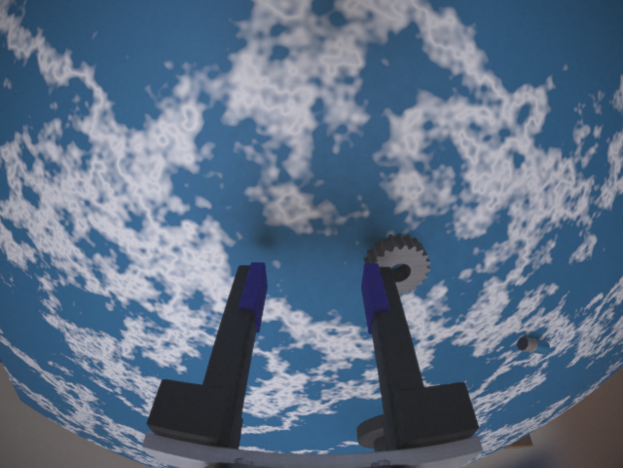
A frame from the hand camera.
The fingertips would draw even with the battery after a forward move of 22 millimetres.
The Euclidean distance from the gripper fingertips to the gear is 48 millimetres.
The left/right gap between the gripper fingers and the battery measures 209 millimetres right.
Measured sideways from the fingers, the position of the spot at pixel (442, 223) is 72 millimetres right.
The distance from the fingertips to the spot at pixel (255, 180) is 54 millimetres.
To grasp the spot at pixel (156, 96), the jaws have to slide left.
